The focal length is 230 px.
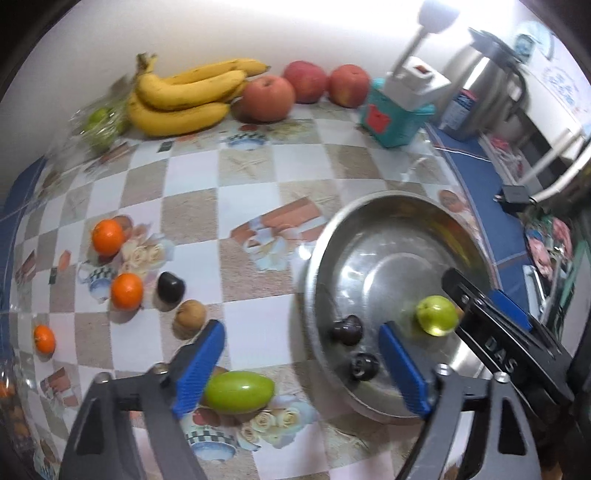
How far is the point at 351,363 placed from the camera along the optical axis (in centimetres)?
18.3

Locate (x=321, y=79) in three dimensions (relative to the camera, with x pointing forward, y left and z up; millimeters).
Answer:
(263, -33, 274)

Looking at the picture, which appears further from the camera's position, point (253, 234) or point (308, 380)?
point (253, 234)

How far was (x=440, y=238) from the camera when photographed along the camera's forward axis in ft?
0.774

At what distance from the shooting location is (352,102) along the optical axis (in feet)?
0.975

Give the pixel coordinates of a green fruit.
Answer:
[238, 391]

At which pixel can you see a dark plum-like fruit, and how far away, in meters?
[169,286], 0.171 meters

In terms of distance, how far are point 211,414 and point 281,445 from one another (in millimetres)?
69

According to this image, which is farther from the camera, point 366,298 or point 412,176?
point 412,176

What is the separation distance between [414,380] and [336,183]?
22.5cm

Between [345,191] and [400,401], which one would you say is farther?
[345,191]

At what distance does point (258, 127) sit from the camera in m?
0.267

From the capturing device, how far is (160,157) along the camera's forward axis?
0.764ft

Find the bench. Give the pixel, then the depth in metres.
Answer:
(192,192), 0.221 metres

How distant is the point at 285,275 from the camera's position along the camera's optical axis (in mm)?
207

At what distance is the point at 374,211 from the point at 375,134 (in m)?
0.152

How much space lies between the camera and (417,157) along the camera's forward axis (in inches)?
11.49

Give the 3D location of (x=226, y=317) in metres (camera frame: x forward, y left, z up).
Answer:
(0.189, 0.065, -0.051)

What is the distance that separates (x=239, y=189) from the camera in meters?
0.229

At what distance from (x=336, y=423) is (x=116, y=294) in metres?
0.230
